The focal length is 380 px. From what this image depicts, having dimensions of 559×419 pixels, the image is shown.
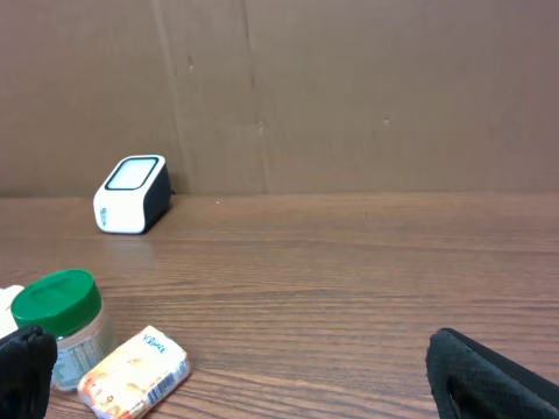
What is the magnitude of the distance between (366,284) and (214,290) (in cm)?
16.6

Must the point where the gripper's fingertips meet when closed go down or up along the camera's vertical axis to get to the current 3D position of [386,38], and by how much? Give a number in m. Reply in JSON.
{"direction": "up", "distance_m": 0.268}

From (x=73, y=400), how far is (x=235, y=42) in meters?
0.502

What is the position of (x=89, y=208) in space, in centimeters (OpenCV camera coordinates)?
(-35.8, -0.1, 68.0)

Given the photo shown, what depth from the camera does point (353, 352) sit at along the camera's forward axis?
0.330 metres

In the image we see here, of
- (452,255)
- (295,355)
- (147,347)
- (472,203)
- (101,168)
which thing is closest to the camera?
(147,347)

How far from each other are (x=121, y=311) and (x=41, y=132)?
0.508m

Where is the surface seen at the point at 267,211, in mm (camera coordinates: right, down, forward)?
(-21, 3, 598)

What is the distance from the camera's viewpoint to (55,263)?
1.663 feet

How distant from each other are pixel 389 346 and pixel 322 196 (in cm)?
32.9

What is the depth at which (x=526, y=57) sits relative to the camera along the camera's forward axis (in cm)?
50.8

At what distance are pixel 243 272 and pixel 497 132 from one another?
408 mm

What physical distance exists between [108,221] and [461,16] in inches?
22.32

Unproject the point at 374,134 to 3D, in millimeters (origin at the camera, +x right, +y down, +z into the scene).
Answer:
(143, -114, 587)

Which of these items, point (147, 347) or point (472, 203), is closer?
point (147, 347)

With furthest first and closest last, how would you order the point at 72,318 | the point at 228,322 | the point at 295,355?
the point at 228,322
the point at 295,355
the point at 72,318

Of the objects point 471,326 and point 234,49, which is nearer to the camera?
point 471,326

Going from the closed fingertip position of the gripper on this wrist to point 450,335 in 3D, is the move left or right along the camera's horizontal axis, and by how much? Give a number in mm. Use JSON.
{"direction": "right", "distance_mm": 47}

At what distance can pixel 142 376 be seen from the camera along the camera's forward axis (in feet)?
0.942

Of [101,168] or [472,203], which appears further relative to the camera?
[101,168]

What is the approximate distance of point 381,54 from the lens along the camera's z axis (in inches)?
21.11

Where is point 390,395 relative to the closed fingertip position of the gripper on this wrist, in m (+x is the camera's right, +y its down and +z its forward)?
(0.091, 0.105, 0.196)

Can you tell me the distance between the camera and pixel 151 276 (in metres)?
0.460

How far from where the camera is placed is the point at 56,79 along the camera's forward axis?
0.654 m

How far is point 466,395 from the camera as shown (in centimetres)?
8.3

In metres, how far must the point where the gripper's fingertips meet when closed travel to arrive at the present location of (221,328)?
0.289

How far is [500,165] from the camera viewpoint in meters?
0.573
